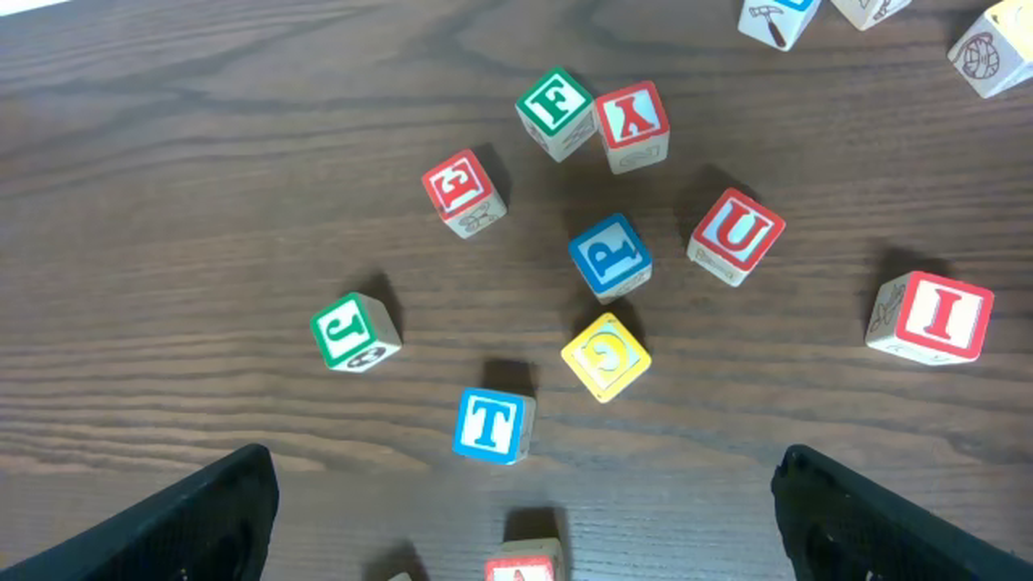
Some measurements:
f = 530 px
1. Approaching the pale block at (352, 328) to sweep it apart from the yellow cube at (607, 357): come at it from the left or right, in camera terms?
right
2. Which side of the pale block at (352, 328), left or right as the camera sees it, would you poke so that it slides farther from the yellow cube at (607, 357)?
right
